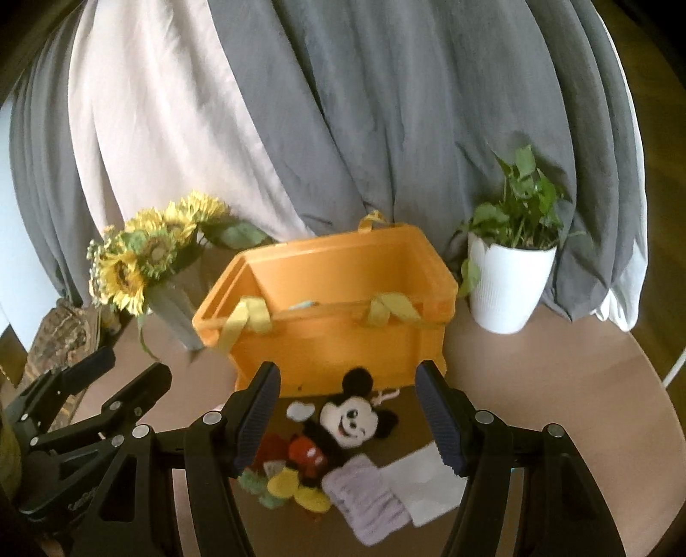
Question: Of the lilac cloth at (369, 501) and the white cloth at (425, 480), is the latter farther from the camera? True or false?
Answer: True.

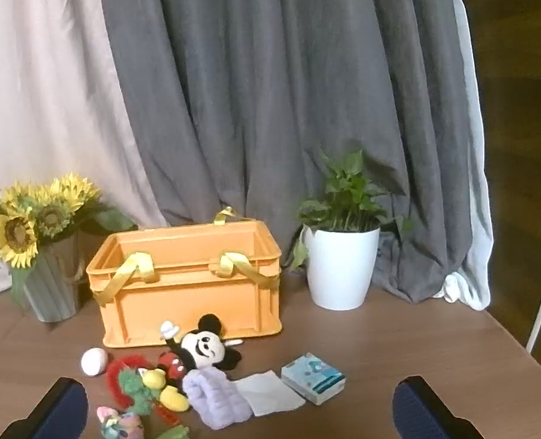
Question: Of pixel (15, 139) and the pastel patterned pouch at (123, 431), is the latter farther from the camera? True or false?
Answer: False.

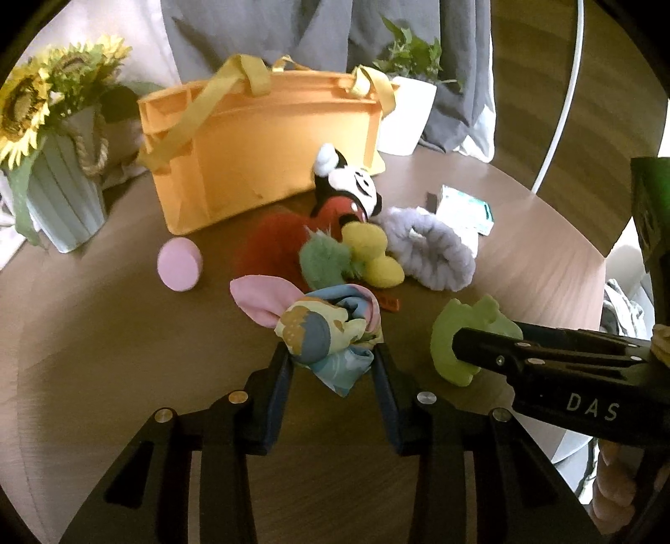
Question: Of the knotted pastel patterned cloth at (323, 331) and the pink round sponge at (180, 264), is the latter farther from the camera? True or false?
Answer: True.

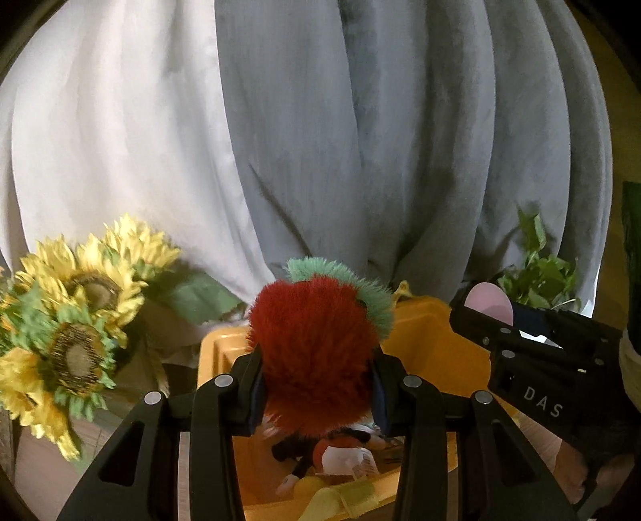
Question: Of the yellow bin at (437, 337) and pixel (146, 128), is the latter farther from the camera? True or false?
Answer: False.

